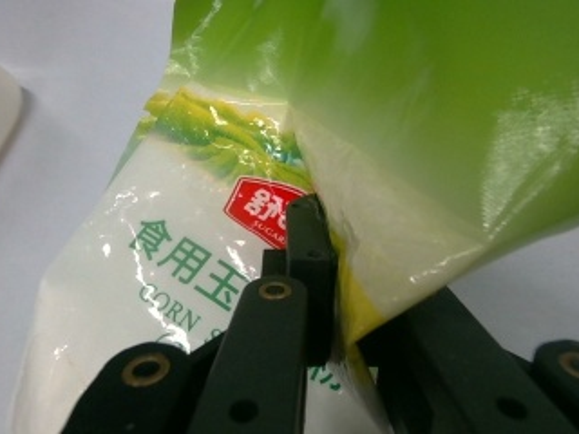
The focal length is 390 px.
**Question:** I'd like the distance from the camera to point (x=87, y=339). Answer in meters.
**Answer:** Looks like 0.159 m.

**Question:** Could you check if point (x=56, y=333) is closer to the camera than 0.2 m? Answer yes or no.
**Answer:** yes

**Question:** Give the depth of point (x=104, y=208) relative to the camera. Answer in meters.
**Answer:** It's roughly 0.177 m from the lens.

**Question:** Point (x=11, y=371) — depth? Answer in meters.
**Answer:** Its depth is about 0.167 m.

**Question:** Give the depth of point (x=198, y=308) relative to the camera. Answer in meters.
**Answer:** It's 0.136 m away.

**Question:** Taking depth into account, what's the distance between point (x=87, y=339) and point (x=295, y=284)? Answer in meters.
**Answer:** Close to 0.122 m.

**Question:** What's the camera's distance to point (x=29, y=275)? Answer in meters.
**Answer:** Around 0.181 m.

**Question:** Camera-to-point (x=295, y=284) range? Answer in meters.
**Answer:** Depth: 0.076 m.

